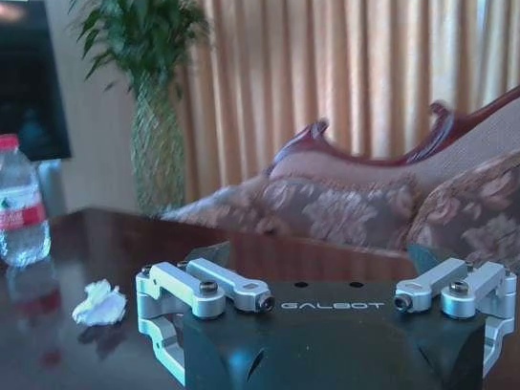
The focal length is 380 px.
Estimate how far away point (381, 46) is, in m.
2.183
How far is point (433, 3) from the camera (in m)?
2.032
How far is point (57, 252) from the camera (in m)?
0.651
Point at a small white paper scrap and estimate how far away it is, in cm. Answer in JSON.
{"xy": [102, 308], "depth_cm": 43.5}
